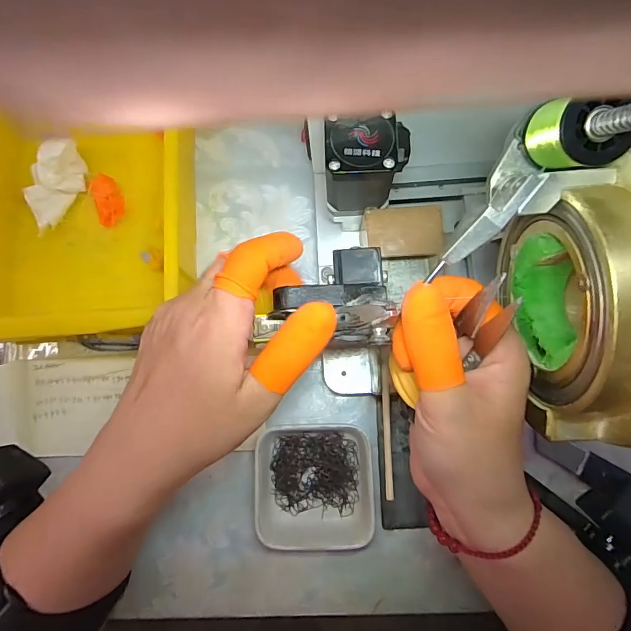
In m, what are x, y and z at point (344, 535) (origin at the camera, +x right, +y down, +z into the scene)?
(0.021, 0.158, 0.297)

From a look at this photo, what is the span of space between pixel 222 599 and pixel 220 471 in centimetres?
8.9

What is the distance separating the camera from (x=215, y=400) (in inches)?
6.85

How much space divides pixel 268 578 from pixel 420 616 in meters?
0.111

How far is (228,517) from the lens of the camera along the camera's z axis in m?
0.309

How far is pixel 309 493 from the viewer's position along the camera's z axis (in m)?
0.302

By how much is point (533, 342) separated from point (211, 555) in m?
0.268

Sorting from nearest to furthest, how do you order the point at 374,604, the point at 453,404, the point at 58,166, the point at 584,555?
the point at 453,404, the point at 584,555, the point at 374,604, the point at 58,166

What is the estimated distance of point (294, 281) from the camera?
8.62 inches

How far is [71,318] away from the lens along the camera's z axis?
1.091 feet

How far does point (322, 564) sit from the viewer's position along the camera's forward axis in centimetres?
30.4

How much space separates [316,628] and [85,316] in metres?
0.294

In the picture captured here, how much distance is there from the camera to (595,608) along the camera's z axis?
0.190m

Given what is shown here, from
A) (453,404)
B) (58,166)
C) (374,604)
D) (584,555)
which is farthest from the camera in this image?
(58,166)

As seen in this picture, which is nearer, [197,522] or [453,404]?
[453,404]

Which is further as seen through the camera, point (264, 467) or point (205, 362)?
point (264, 467)

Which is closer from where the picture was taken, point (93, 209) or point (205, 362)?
point (205, 362)

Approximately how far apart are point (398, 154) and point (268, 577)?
303mm

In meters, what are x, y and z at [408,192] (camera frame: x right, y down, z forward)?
(0.073, -0.096, 0.324)

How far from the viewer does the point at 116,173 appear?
1.134 ft

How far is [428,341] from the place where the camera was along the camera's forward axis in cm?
17.3

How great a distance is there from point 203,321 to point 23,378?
0.231m

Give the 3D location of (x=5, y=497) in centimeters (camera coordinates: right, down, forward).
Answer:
(-17.6, 10.3, 23.5)
